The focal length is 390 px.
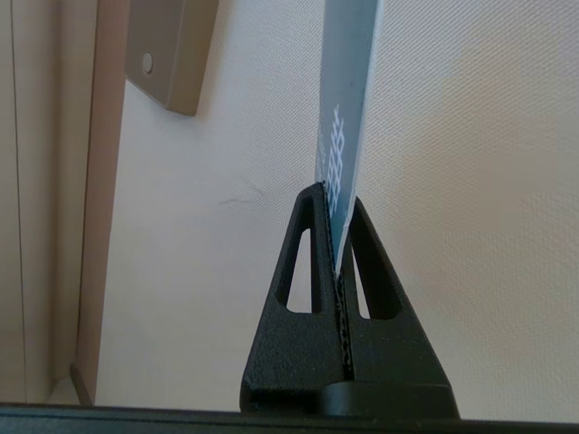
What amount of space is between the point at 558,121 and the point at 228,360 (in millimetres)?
249

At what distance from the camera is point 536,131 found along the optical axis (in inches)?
5.31

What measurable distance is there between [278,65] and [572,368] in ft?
0.62

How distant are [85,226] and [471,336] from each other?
0.72 metres

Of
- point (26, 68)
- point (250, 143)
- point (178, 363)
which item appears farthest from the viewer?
point (26, 68)

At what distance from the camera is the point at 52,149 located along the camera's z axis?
0.61m

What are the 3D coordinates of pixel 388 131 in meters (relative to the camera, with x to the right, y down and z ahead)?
(0.045, -0.039, 0.176)

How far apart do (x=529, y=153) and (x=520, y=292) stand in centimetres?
5.1

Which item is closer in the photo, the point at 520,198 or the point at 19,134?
the point at 520,198

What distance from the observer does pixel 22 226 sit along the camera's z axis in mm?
640

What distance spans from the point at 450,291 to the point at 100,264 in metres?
0.65

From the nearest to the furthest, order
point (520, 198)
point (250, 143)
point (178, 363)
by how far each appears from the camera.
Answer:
1. point (520, 198)
2. point (250, 143)
3. point (178, 363)

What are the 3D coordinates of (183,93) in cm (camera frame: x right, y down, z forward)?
(-7.1, -8.3, 25.9)

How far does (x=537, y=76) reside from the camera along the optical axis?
0.436 feet

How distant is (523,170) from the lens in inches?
5.48

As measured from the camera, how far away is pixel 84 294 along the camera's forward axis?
0.77 metres

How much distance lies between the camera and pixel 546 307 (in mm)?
139

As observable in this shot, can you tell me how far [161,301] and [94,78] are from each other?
435mm

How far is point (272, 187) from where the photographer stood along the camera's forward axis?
22.9 cm

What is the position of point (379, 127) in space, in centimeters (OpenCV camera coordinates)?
(4.1, -4.1, 17.8)

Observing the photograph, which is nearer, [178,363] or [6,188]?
[178,363]

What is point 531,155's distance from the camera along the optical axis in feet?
0.45

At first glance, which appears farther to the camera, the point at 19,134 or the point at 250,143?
the point at 19,134
